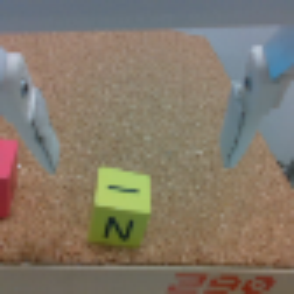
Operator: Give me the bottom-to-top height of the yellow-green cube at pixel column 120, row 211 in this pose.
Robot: About 3.5 centimeters.
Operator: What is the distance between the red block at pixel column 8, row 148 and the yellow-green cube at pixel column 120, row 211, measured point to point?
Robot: About 8.1 centimeters.
